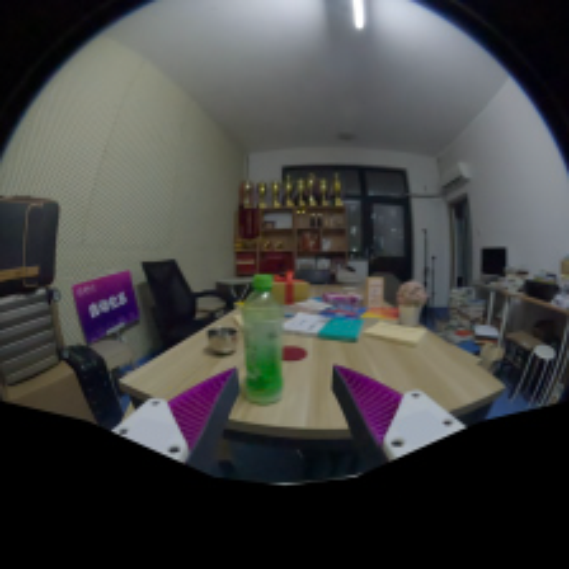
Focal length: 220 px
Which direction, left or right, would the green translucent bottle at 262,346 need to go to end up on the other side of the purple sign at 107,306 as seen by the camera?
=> left
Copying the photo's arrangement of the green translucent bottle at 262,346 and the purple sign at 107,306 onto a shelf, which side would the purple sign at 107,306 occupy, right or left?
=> left
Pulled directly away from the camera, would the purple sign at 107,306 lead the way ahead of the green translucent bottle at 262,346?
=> yes
